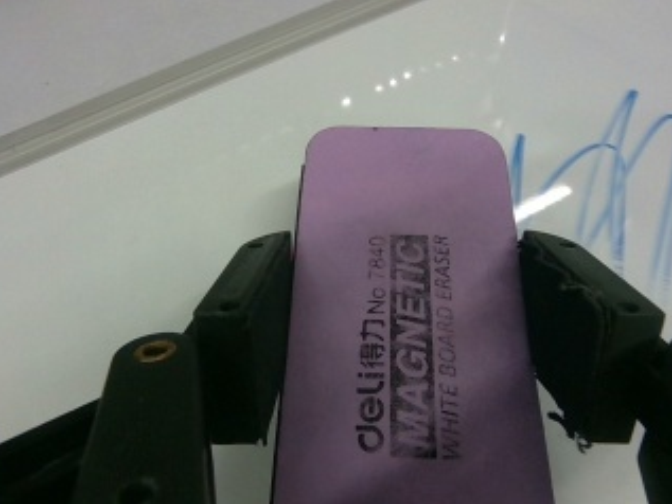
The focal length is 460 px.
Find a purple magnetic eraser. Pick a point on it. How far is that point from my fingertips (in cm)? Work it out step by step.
Where the fingertips would meet: at (401, 282), depth ~ 11.4 cm
Purple magnetic eraser: at (410, 430), depth ~ 7.7 cm
Forward = object depth - fingertip depth = 7.7 - 11.4 = -3.7 cm
Right of the fingertips ~ -0.2 cm
Down from the fingertips ~ 2.2 cm
Straight-line distance = sqrt(forward**2 + right**2 + down**2) = sqrt((-3.7)**2 + (-0.2)**2 + 2.2**2) = 4.3 cm
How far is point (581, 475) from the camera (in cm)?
10.9
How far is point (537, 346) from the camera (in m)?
0.084
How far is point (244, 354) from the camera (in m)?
0.070
